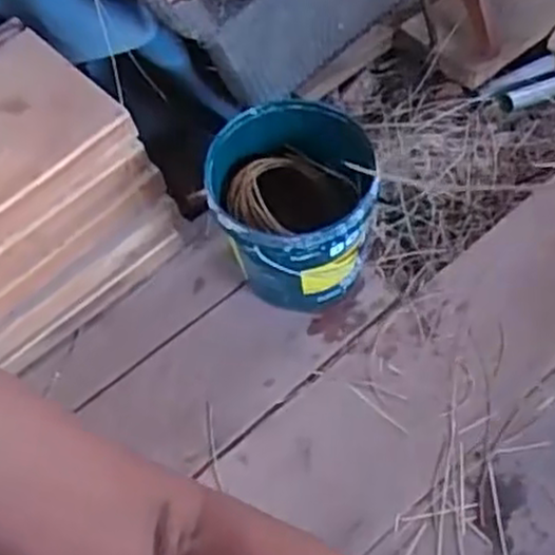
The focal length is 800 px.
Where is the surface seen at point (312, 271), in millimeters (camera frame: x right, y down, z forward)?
(65, -10, 1453)

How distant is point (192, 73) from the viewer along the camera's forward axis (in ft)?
5.918

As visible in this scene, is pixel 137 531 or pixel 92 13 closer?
pixel 137 531

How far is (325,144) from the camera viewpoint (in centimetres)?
154.7

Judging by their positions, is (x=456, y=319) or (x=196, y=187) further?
(x=196, y=187)

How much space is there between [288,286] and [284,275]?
0.094 ft

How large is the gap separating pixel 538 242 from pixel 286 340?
0.565 meters

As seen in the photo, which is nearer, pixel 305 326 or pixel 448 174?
pixel 305 326

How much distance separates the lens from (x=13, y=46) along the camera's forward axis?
1.637 meters

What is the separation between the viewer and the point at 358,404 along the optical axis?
4.922ft

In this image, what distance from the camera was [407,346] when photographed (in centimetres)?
153.1

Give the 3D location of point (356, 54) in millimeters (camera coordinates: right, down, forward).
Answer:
(188, -531, 1908)

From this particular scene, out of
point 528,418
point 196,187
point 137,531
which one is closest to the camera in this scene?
point 137,531

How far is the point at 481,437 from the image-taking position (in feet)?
4.659

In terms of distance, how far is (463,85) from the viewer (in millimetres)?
1936

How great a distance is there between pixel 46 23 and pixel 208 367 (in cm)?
78.7

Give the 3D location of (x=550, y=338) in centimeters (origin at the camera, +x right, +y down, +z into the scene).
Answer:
(52.1, 11.6, 150.4)

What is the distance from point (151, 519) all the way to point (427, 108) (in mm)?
1774

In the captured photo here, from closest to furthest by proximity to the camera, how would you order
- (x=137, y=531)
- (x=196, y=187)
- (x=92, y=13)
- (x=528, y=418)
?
(x=137, y=531) < (x=528, y=418) < (x=92, y=13) < (x=196, y=187)

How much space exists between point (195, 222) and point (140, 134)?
0.257m

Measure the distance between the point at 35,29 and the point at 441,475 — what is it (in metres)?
1.213

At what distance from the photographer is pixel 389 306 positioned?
160.0 cm

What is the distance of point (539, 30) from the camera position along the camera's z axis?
1953mm
